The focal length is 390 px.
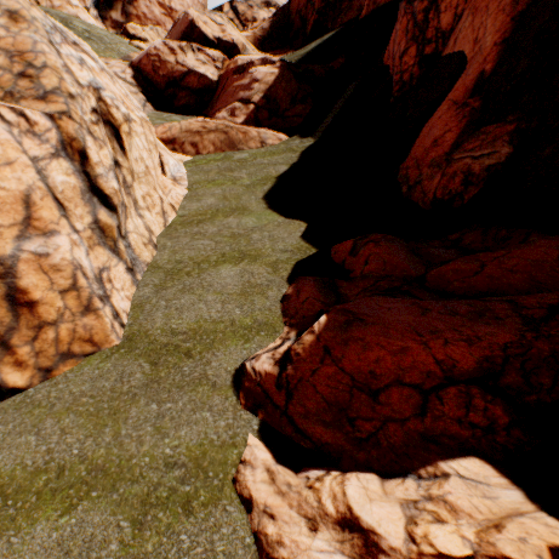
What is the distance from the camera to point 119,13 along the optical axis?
62294 millimetres

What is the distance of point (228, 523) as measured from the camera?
202 inches

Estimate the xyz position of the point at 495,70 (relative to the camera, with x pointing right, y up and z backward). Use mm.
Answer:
(5788, 5639, -11531)

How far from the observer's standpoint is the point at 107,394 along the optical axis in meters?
6.93

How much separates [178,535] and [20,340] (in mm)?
4742

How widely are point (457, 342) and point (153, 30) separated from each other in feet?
215

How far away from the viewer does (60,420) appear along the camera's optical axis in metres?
6.44

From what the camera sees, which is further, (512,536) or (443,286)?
(443,286)

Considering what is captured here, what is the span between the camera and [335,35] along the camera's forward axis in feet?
106

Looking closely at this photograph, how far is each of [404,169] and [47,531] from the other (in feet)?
43.2

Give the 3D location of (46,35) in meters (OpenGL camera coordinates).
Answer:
(-5.89, 6.12, -9.53)

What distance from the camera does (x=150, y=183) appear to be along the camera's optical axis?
12267 mm

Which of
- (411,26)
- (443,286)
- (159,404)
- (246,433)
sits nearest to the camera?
(246,433)

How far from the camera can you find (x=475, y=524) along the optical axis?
492 centimetres

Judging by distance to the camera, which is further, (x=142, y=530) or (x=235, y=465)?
(x=235, y=465)

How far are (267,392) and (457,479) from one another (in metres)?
3.05

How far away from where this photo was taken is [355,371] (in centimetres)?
643

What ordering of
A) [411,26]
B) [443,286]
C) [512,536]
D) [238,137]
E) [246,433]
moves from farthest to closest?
[238,137], [411,26], [443,286], [246,433], [512,536]

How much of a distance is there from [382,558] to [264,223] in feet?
31.9

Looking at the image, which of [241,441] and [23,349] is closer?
[241,441]

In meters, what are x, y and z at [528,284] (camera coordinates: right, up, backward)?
(4.52, -0.12, -7.65)

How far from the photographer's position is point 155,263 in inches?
422

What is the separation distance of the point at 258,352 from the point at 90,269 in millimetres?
4111
